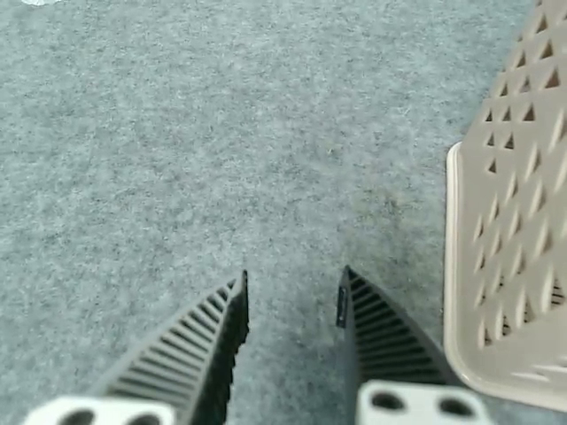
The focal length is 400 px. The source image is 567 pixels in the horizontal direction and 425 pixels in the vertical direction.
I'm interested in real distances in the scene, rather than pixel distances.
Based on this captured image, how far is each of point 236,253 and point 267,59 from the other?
0.123m

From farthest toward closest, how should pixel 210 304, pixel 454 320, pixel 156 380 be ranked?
pixel 454 320, pixel 210 304, pixel 156 380

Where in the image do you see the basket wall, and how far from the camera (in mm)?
[504, 266], 134 mm

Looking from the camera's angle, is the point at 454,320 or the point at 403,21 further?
the point at 403,21

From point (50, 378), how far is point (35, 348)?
0.54 inches

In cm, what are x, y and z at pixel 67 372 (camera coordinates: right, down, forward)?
(-7.9, 6.3, 15.6)

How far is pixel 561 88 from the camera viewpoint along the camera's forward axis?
0.381 ft

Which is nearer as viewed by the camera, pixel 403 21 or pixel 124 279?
pixel 124 279

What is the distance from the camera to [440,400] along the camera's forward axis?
73 mm

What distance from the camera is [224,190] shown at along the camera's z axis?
0.196 m

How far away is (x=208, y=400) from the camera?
0.084 m

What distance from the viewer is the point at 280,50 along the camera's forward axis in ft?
0.799

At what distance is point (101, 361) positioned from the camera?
0.518 ft

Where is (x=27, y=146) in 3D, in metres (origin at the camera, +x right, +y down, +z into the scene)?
(-0.123, -0.031, 0.202)

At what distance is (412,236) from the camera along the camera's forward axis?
0.628 feet

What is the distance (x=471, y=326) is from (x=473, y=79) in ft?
0.521

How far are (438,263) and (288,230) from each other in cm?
7.1

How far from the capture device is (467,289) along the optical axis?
16.5 centimetres
